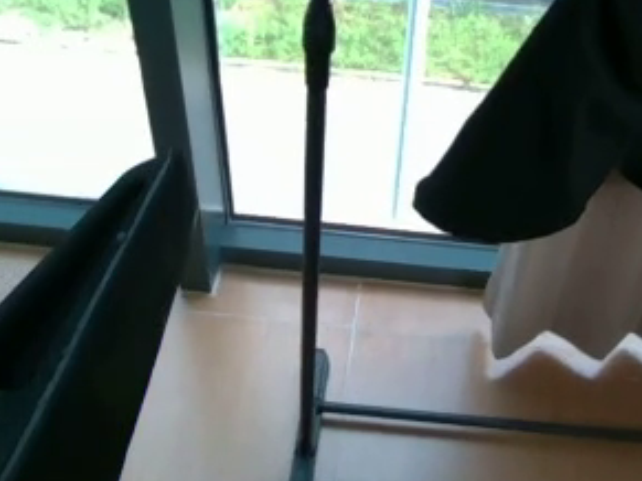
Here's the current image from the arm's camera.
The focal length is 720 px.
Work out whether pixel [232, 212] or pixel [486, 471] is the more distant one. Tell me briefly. When pixel [232, 212] and pixel [486, 471] are compared by camera distance, the farther is pixel [232, 212].
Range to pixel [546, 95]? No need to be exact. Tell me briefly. The range from the camera to pixel [546, 95] is 65 cm.
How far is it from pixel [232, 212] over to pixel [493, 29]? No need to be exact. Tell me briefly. The vector from pixel [232, 212] to pixel [493, 29] has a length of 75 cm.
